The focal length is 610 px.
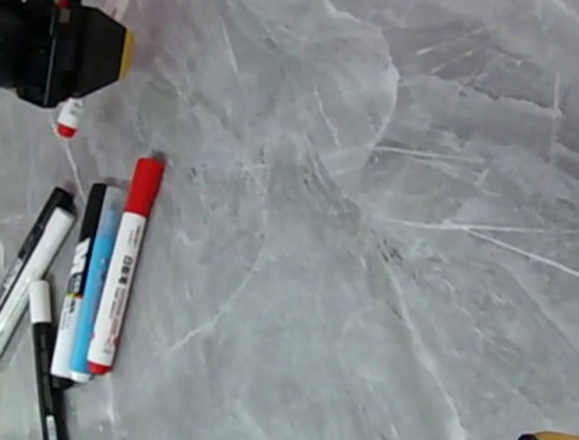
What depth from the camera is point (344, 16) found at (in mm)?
369

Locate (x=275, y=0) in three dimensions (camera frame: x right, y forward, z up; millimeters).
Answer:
(-8, 400, 150)

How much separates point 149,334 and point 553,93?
10.88 inches

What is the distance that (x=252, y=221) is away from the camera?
35.9cm

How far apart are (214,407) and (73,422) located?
0.115 m

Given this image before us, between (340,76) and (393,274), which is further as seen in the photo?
(340,76)

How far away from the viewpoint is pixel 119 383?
37.0 centimetres

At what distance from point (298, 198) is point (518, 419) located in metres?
0.173

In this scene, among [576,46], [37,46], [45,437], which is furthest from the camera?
[45,437]

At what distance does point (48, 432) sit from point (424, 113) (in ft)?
1.030

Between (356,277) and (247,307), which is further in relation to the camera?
(247,307)

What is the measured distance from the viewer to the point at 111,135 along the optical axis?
1.431ft

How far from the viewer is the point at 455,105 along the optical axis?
0.320m

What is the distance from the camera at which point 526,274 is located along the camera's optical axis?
27.9cm

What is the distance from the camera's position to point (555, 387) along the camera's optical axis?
25.7 centimetres

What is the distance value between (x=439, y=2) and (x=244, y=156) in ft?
0.504

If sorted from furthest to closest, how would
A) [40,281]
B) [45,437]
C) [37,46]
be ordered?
[40,281]
[45,437]
[37,46]

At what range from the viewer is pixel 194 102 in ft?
1.333

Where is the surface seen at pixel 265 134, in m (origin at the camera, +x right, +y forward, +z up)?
(-0.014, 0.372, 0.053)

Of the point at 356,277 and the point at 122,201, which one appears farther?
the point at 122,201

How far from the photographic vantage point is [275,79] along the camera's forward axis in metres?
0.380

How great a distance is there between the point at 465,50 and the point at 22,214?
357 millimetres

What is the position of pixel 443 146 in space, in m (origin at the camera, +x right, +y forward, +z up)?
(0.083, 0.317, 0.038)
